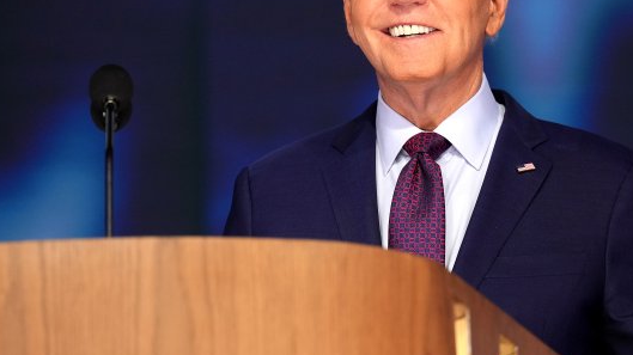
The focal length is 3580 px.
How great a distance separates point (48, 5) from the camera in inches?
328

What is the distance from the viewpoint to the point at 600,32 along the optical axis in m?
8.12

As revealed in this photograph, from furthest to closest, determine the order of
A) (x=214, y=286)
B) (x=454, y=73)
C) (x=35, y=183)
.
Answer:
1. (x=35, y=183)
2. (x=454, y=73)
3. (x=214, y=286)

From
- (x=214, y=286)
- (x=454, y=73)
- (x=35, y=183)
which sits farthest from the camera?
(x=35, y=183)

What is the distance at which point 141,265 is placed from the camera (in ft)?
10.3

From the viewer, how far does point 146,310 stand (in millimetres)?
3146

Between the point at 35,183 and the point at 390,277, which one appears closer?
the point at 390,277

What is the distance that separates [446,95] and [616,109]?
2.31 metres

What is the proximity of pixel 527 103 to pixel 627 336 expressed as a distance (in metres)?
2.92

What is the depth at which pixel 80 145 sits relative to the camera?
8137 millimetres

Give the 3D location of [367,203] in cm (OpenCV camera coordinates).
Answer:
(8, 4, 564)

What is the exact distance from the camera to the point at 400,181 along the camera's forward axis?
5.66 meters

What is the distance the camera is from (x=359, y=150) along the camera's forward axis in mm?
5871

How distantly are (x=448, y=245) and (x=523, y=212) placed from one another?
0.16 meters

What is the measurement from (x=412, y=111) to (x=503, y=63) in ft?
7.36

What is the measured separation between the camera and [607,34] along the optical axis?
811cm

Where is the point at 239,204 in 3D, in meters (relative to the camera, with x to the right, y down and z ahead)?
(-0.13, 0.05, 5.99)

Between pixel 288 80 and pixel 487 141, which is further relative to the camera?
pixel 288 80

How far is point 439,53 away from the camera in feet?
18.9

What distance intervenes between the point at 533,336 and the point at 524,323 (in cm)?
145

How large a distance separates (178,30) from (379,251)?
16.5 ft

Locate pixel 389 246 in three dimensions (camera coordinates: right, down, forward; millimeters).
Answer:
(113, 107, 5527)

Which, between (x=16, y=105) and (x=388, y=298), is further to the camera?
(x=16, y=105)
